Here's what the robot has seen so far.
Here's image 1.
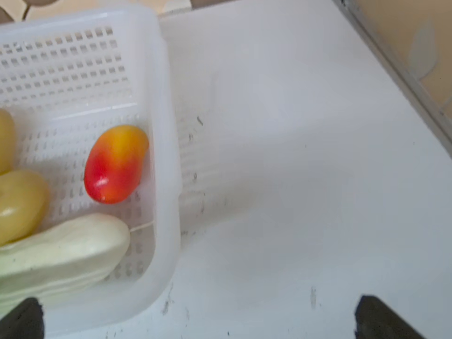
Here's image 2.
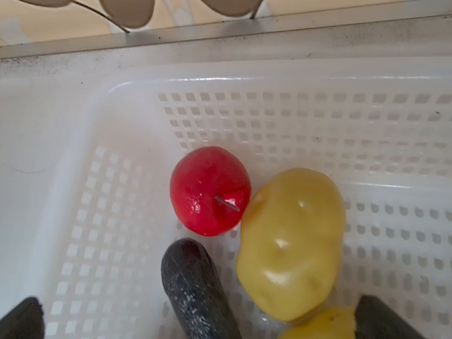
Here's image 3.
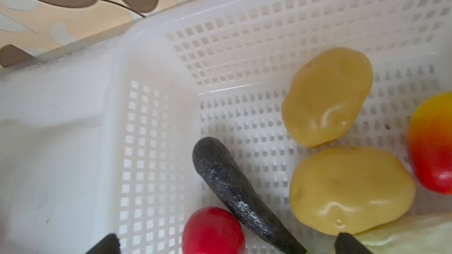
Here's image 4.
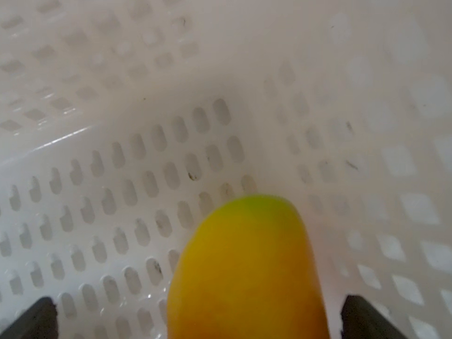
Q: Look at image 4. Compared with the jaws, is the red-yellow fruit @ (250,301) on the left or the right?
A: It's right for the red-yellow fruit @ (250,301).
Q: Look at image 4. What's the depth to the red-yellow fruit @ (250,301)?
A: I'd estimate 0.08 m.
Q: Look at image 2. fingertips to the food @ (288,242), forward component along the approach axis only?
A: About 0.08 m.
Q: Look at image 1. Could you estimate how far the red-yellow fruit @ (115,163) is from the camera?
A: 0.28 m, roughly.
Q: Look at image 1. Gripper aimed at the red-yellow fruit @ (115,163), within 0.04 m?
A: no
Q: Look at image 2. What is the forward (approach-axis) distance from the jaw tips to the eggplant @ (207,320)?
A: The eggplant @ (207,320) is 0.07 m ahead.
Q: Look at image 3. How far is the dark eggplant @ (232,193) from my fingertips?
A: Close to 0.12 m.
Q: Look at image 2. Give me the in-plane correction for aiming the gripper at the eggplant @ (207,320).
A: Needs 0.01 m right and 0.11 m down to point at the eggplant @ (207,320).
